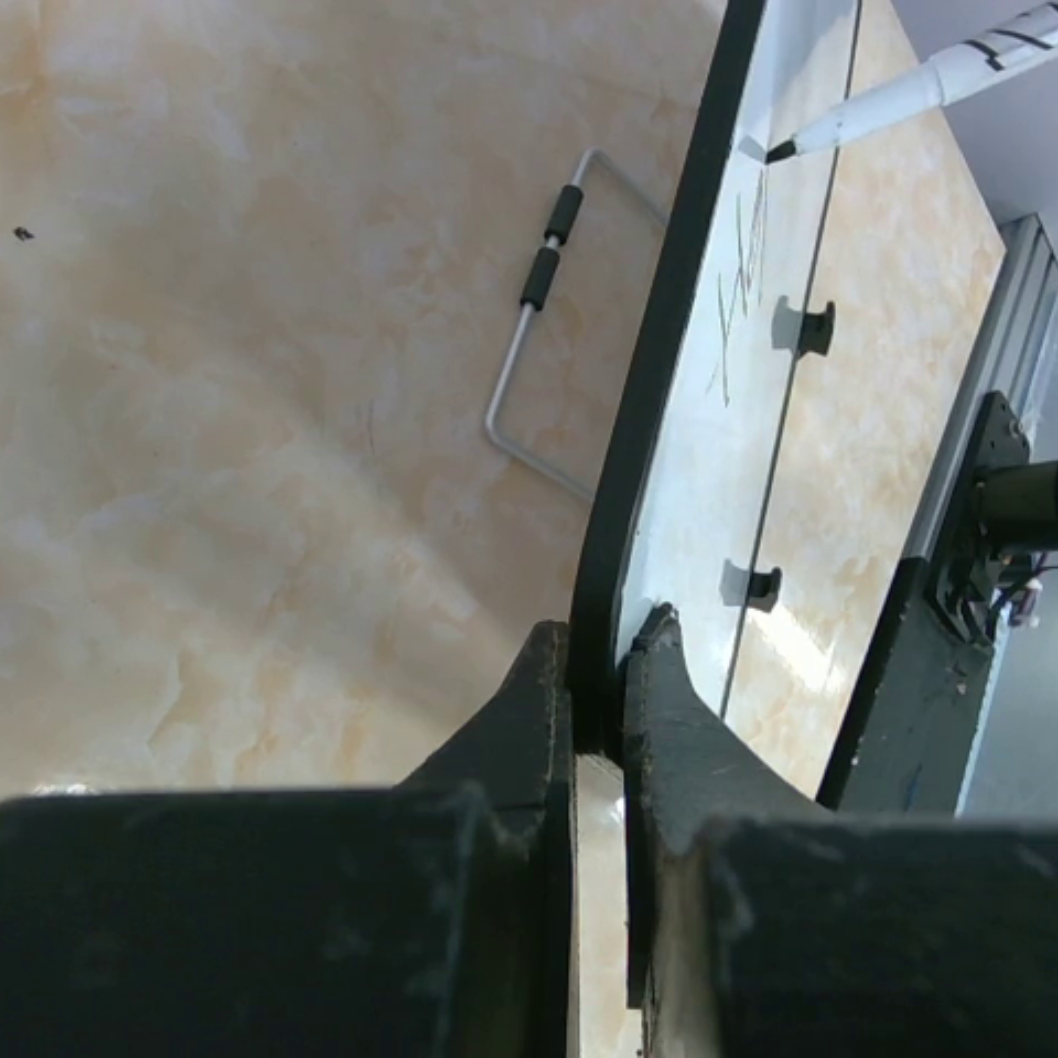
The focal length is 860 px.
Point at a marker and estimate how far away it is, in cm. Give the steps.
Location: (1019, 45)
Opposite edges: (955, 45), (976, 94)
Span in the image = √((976 - 955)² + (94 - 45)²) = 53 px
True span ≈ 1.0 cm
Distance = focal length × true span / span in the image = 860 × 1.0 / 53 = 16.2 cm
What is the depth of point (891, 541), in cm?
54.7
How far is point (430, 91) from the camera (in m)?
0.331
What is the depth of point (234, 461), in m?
0.270
